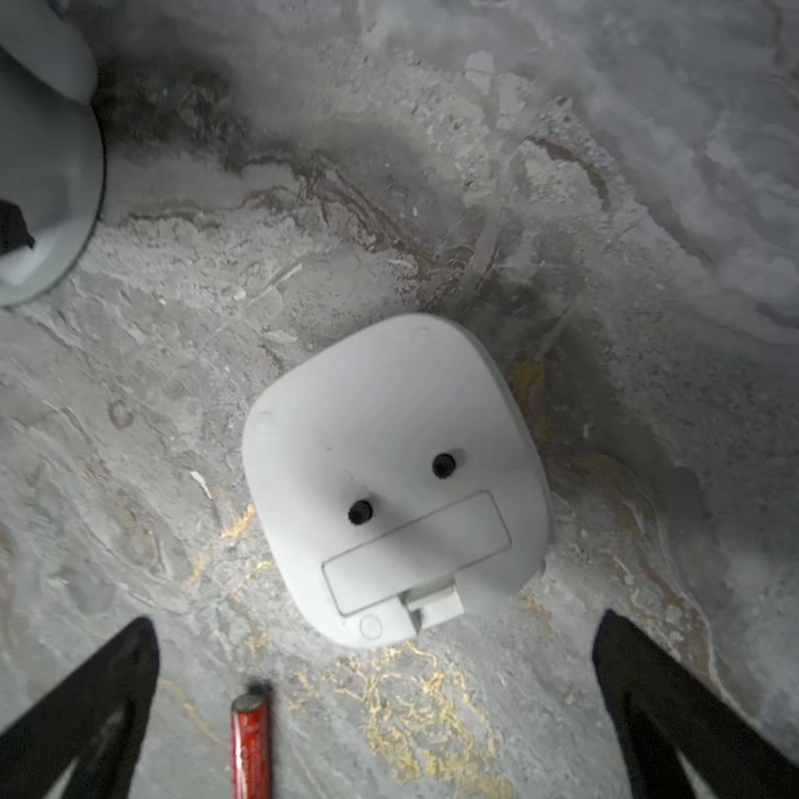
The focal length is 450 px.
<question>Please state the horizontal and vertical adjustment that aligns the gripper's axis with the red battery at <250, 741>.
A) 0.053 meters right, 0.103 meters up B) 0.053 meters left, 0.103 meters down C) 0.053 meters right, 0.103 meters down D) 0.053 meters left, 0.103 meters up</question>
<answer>B)</answer>
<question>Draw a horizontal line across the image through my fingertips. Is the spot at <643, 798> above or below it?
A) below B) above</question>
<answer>A)</answer>
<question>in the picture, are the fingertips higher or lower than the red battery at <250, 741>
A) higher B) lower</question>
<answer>A)</answer>
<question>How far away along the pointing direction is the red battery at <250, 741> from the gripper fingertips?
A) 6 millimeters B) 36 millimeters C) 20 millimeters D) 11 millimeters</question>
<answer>B)</answer>
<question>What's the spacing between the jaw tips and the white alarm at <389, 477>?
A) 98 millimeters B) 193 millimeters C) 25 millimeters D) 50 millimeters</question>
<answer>D)</answer>
